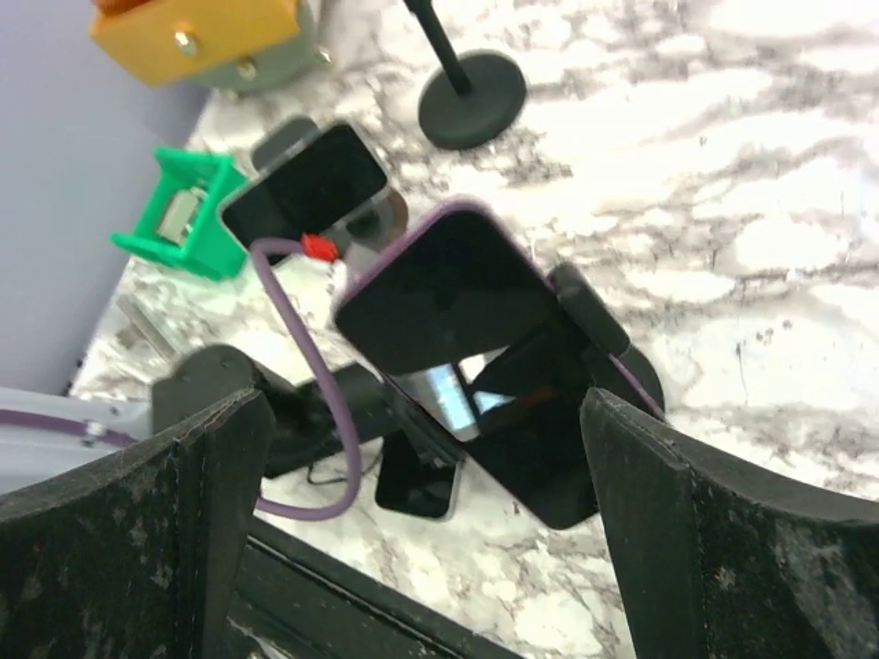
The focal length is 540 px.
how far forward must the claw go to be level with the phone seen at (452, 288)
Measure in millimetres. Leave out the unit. 68
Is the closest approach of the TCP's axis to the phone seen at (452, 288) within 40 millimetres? yes
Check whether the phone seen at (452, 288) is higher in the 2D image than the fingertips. yes
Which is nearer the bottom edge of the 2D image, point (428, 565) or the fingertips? point (428, 565)
